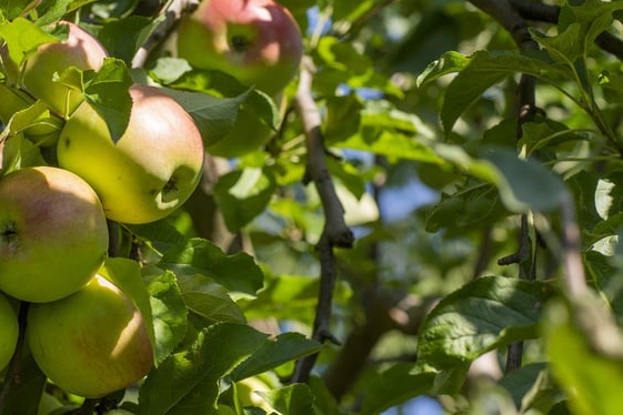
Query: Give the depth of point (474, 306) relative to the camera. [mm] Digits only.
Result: 705
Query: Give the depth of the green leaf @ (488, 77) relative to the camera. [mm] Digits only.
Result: 864
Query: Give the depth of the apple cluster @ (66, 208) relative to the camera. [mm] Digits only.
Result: 747
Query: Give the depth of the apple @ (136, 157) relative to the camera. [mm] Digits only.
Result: 760
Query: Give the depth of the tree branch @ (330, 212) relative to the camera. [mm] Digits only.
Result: 1017
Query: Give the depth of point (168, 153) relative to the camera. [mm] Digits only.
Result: 766
